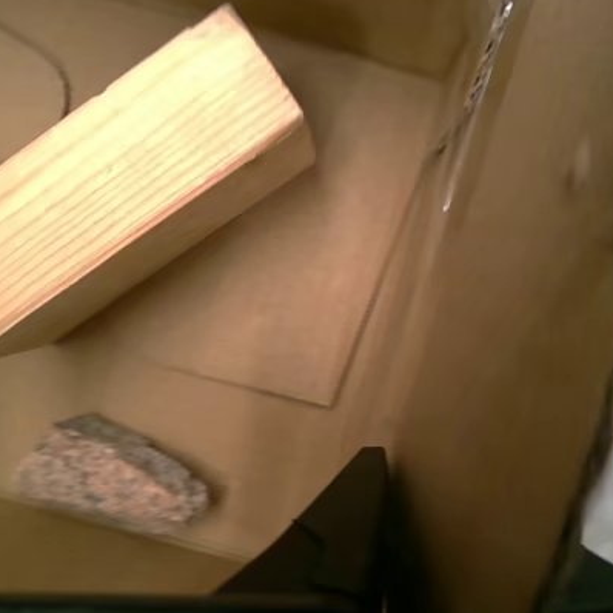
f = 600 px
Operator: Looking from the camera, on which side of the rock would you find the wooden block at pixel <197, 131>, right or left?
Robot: Right.
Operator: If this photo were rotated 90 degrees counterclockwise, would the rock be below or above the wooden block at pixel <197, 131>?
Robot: Below.
